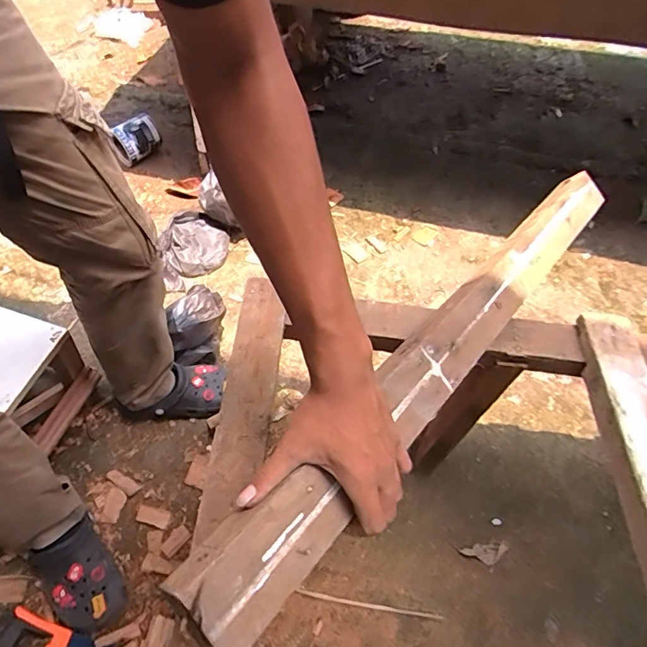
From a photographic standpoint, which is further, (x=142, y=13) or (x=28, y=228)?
(x=142, y=13)

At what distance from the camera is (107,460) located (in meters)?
0.91

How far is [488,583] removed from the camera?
871mm

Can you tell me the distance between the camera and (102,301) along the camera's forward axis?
0.68 m

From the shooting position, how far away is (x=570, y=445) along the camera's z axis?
3.454ft

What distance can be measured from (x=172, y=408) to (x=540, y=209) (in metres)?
0.73

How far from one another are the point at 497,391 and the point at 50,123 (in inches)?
25.81

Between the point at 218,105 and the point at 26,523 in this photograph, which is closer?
the point at 218,105

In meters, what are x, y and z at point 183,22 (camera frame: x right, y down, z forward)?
(-0.085, -0.183, 0.283)

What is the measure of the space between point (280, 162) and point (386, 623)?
77.7 centimetres

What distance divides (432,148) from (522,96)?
0.58 metres

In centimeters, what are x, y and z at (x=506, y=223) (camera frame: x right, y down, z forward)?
(48.6, -27.1, 137.4)

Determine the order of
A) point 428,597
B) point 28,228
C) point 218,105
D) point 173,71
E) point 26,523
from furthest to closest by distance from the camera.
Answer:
point 173,71 > point 428,597 > point 26,523 > point 28,228 > point 218,105

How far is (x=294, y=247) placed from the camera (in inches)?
13.88

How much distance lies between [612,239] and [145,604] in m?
1.45

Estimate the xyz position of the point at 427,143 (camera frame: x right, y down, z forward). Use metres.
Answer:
(0.325, -0.579, 1.595)

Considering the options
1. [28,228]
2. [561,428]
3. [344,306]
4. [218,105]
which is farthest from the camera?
[561,428]

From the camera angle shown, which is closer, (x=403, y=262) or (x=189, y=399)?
(x=189, y=399)

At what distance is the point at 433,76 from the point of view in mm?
1866

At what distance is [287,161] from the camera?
33.0cm

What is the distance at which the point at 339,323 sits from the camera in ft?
1.22

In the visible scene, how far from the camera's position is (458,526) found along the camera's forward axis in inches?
35.81

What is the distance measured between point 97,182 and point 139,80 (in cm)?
144.7
